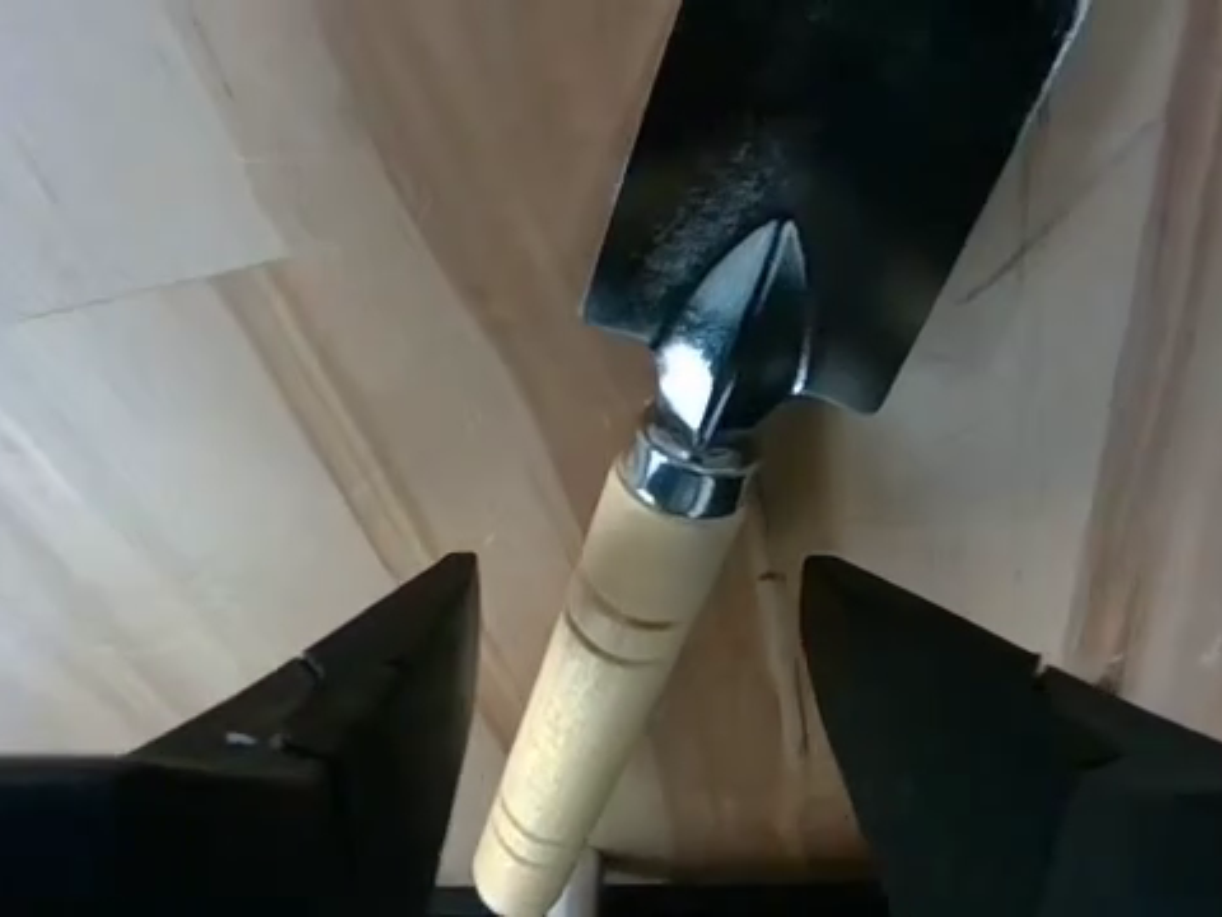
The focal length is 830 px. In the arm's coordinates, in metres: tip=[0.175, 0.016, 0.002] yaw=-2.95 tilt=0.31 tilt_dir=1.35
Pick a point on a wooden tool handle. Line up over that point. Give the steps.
Wooden tool handle: at (650, 559)
Going straight down, the gripper lands at: (645, 609)
Gap right in the picture ≈ 0.000 m
Gap up in the picture ≈ 0.015 m
Picture right, in the arm's axes = (cos(yaw), sin(yaw)) = (cos(-2.95), sin(-2.95)) = (-0.982, -0.190)
Picture up, in the arm's axes = (-sin(yaw), cos(yaw)) = (0.190, -0.982)
Move = gap right * picture right + gap up * picture up = 0.000 * (-0.982, -0.190) + 0.015 * (0.190, -0.982) = (0.003, -0.015) m
Target = tip + move = (0.175, 0.016) + (0.003, -0.015) = (0.178, 0.001) m
Distance to move = sqrt(0.003^2 + (-0.015)^2) = 0.015 m
Lined up to begin with (within 0.02 m)? 0.015 < 0.02, so yes
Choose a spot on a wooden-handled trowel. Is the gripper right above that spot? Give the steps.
Wooden-handled trowel: at (836, 105)
Going straight down, the gripper lands at: (645, 609)
Gap right in the picture ≈ 0.013 m
Gap up in the picture ≈ 0.065 m
Picture right, in the arm's axes = (cos(yaw), sin(yaw)) = (cos(-2.95), sin(-2.95)) = (-0.982, -0.190)
Picture up, in the arm's axes = (-sin(yaw), cos(yaw)) = (0.190, -0.982)
Move = gap right * picture right + gap up * picture up = 0.013 * (-0.982, -0.190) + 0.065 * (0.190, -0.982) = (0.000, -0.066) m
Target = tip + move = (0.175, 0.016) + (0.000, -0.066) = (0.175, -0.050) m
Distance to move = sqrt(0.000^2 + (-0.066)^2) = 0.066 m
Lined up (within 0.02 m)? 0.066 >= 0.02, so no
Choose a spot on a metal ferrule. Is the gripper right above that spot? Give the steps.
Metal ferrule: at (683, 482)
Going straight down, the gripper lands at: (645, 609)
Gap right in the picture ≈ 0.003 m
Gap up in the picture ≈ 0.026 m
Picture right, in the arm's axes = (cos(yaw), sin(yaw)) = (cos(-2.95), sin(-2.95)) = (-0.982, -0.190)
Picture up, in the arm's axes = (-sin(yaw), cos(yaw)) = (0.190, -0.982)
Move = gap right * picture right + gap up * picture up = 0.003 * (-0.982, -0.190) + 0.026 * (0.190, -0.982) = (0.002, -0.026) m
Target = tip + move = (0.175, 0.016) + (0.002, -0.026) = (0.177, -0.010) m
Distance to move = sqrt(0.002^2 + (-0.026)^2) = 0.026 m
Lined up (within 0.02 m)? 0.026 >= 0.02, so no
